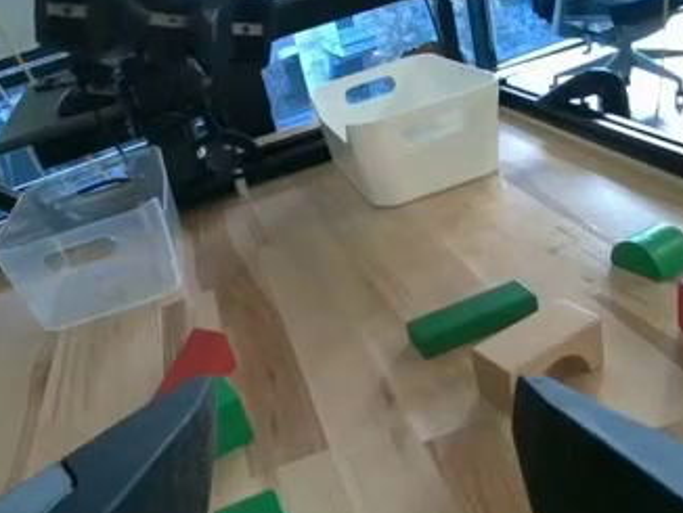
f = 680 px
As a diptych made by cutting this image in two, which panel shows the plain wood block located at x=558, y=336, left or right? Right.
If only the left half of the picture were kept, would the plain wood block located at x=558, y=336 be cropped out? Yes.
